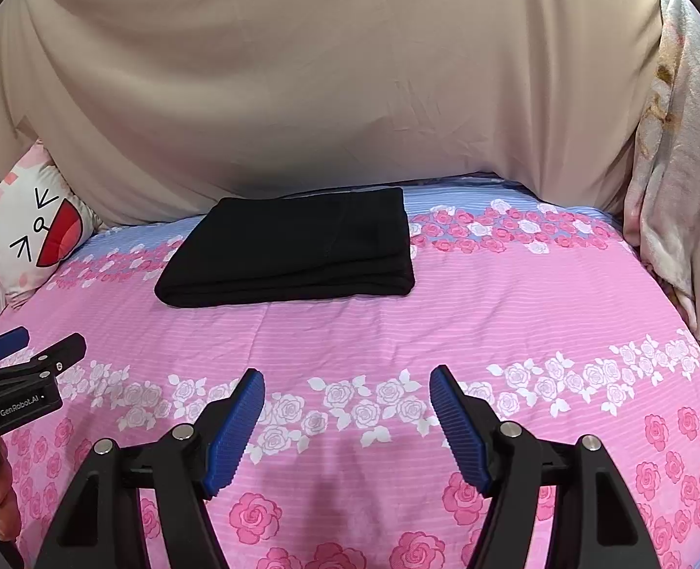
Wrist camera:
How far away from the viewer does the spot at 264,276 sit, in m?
0.303 m.
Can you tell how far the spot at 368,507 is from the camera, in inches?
5.9 in.
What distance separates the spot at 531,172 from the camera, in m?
0.413 m.
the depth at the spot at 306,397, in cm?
22.3 cm.
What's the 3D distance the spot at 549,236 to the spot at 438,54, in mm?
300 mm.
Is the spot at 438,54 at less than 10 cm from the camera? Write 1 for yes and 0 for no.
0
